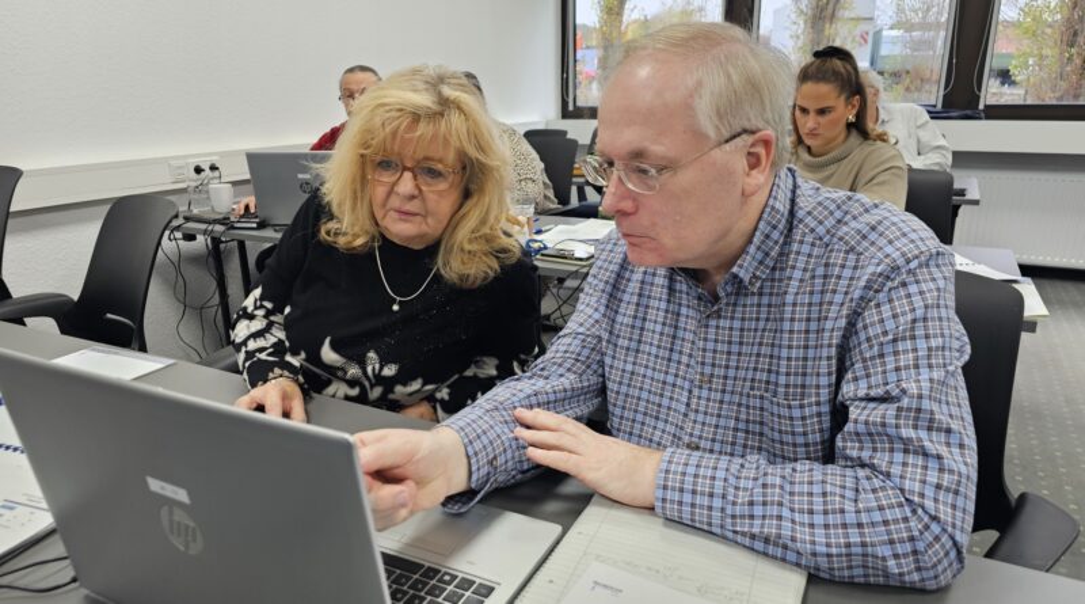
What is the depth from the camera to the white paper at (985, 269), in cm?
198.5
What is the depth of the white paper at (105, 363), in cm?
127.1
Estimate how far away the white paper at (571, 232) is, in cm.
255.2
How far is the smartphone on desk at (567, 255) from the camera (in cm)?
220.7
